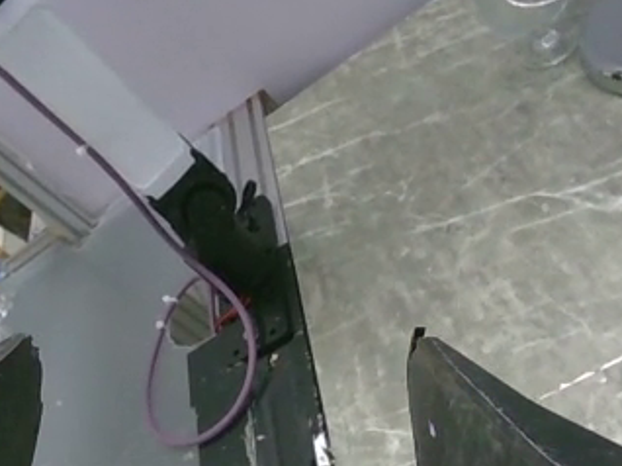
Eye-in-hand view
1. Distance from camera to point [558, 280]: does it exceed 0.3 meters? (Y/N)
Y
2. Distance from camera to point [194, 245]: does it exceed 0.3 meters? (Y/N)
Y
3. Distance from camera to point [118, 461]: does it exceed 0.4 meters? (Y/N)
Y
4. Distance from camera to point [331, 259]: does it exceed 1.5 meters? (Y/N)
N
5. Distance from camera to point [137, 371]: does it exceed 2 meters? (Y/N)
N
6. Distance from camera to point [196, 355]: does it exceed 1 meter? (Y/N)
N
